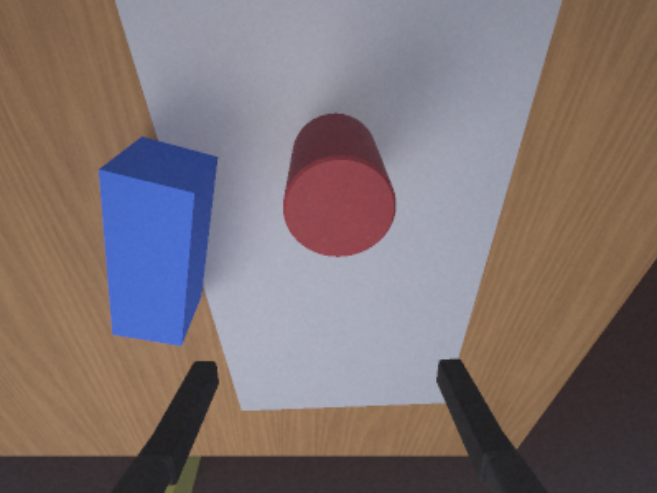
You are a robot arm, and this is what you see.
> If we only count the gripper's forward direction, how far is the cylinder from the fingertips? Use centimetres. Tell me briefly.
Roughly 8.4 centimeters ahead of the tips.
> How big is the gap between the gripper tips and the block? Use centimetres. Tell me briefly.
Something like 14.5 centimeters.
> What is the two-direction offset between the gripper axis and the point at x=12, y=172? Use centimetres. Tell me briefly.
Roughly 19.6 centimeters to the left and 3.1 centimeters up.
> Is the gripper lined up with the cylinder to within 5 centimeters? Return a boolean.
true
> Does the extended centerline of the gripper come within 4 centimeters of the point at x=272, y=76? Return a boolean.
false
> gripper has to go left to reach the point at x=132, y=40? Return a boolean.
true
